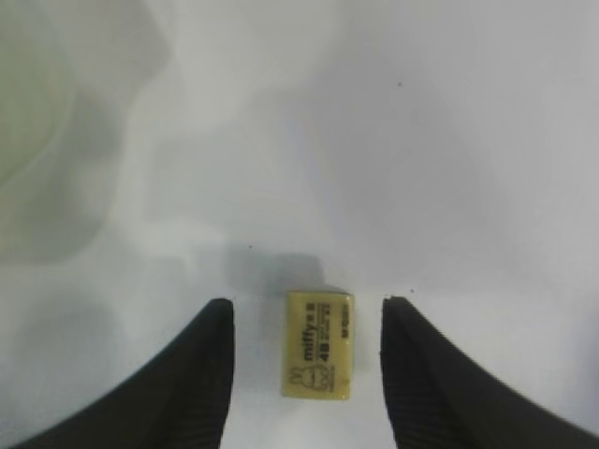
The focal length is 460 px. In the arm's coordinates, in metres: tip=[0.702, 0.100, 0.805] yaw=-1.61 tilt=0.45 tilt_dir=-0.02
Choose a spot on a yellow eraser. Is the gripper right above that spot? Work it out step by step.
Yellow eraser: pixel (320, 355)
Where the gripper would land: (308, 317)
Gap right in the picture ≈ 0.004 m
Gap up in the picture ≈ -0.011 m
Picture right, in the arm's axes = (cos(yaw), sin(yaw)) = (cos(-1.61), sin(-1.61)) = (-0.039, -0.999)
Picture up, in the arm's axes = (-sin(yaw), cos(yaw)) = (0.999, -0.039)
Move = gap right × picture right + gap up × picture up = 0.004 × (-0.039, -0.999) + (-0.011) × (0.999, -0.039) = (-0.011, -0.004) m
Target = tip + move = (0.702, 0.100) + (-0.011, -0.004) = (0.691, 0.096) m
Length of the move = √((-0.011)² + (-0.004)²) = 0.012 m
Lined up (within 0.02 m)? 0.012 < 0.02, so yes
